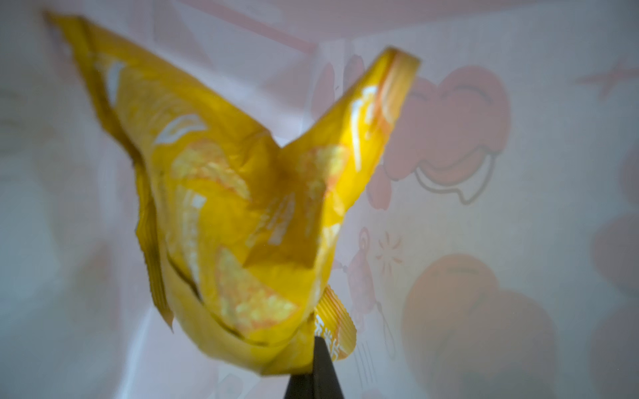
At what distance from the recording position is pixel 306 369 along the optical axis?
0.220 feet

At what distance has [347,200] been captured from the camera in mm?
68

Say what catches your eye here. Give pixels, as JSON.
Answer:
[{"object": "yellow bag", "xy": [242, 207]}]

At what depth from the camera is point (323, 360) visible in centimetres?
7.1

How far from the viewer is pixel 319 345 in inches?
3.02

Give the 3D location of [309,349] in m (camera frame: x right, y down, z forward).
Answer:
(0.000, 0.040, 0.073)

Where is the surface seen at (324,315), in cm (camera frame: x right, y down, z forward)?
(0.6, 4.0, 9.8)

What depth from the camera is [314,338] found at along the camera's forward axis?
0.079 metres

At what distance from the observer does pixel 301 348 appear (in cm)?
7.1

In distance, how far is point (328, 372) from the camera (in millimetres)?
66

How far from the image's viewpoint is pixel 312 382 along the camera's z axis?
6.3 cm
